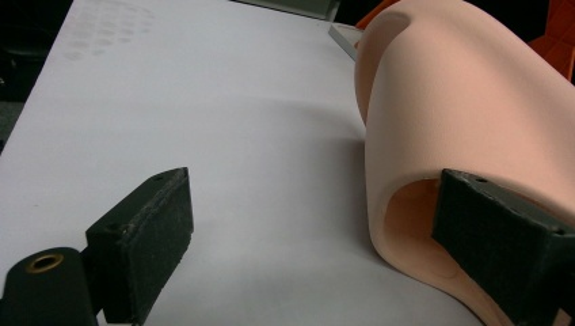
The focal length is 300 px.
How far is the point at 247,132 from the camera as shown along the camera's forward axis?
0.652 feet

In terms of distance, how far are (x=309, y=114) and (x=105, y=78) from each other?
148 mm

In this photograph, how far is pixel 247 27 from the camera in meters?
0.341

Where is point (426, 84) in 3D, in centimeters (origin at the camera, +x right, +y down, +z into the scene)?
(5.9, -3.3, 12.5)

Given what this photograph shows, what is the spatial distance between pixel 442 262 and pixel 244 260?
10.2 centimetres

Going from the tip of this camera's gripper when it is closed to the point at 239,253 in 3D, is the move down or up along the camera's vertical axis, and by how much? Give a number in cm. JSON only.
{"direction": "down", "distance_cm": 3.3}

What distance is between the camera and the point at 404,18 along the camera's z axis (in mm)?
159

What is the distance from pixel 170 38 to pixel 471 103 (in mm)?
249

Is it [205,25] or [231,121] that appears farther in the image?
[205,25]

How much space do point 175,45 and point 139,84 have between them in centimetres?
7.4

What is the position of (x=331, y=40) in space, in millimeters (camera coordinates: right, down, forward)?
(59, -166, 396)

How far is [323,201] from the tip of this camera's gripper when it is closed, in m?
0.062

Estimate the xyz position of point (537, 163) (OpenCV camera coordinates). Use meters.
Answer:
(0.080, 0.000, 0.094)

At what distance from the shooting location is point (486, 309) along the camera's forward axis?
129 millimetres

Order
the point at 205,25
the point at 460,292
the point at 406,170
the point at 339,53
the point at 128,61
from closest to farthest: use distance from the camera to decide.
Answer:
the point at 406,170, the point at 460,292, the point at 128,61, the point at 205,25, the point at 339,53

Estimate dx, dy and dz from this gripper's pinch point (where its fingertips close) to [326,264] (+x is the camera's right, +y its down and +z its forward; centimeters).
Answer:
(0.9, 4.2, 3.0)

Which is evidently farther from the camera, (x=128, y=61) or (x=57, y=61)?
(x=128, y=61)

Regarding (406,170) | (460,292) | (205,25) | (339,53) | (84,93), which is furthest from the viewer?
(339,53)

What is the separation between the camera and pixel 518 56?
13.3cm

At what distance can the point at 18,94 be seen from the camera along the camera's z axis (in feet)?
3.305

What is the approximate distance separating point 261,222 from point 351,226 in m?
0.052

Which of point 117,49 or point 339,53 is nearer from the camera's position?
point 117,49

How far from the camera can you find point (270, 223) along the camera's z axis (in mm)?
151

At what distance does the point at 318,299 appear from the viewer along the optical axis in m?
0.129

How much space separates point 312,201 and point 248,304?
69 mm

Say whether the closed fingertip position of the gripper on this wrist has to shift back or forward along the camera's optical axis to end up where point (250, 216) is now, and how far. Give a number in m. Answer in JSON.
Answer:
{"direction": "forward", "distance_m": 0.037}

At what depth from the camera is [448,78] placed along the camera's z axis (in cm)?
12.6
